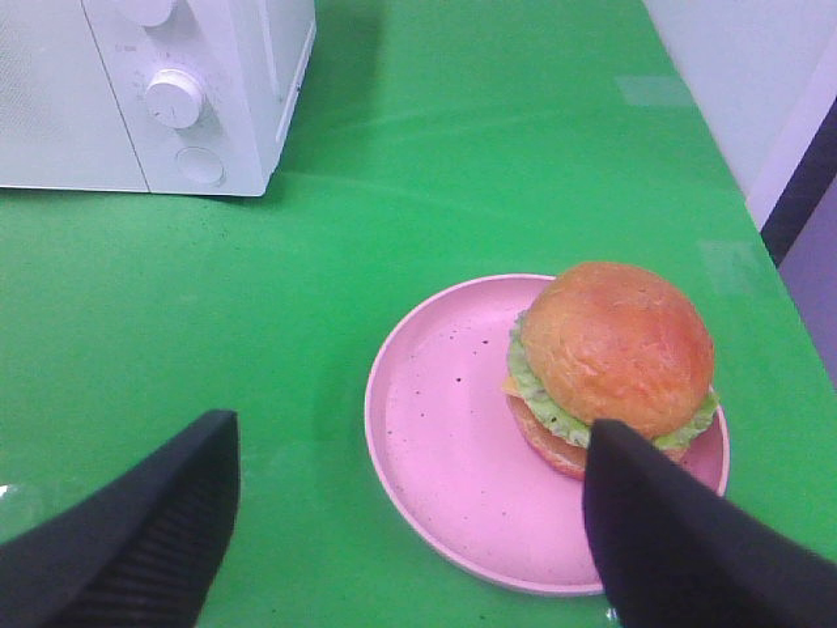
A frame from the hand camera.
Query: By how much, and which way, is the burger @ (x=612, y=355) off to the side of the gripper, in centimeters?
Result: 10.0 centimeters to the right
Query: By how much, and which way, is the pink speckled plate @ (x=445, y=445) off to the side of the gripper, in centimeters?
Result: 2.0 centimeters to the right
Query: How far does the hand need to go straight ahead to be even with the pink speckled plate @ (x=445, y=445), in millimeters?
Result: about 237 millimeters
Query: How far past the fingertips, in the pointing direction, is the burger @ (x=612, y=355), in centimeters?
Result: about 18.9 centimeters
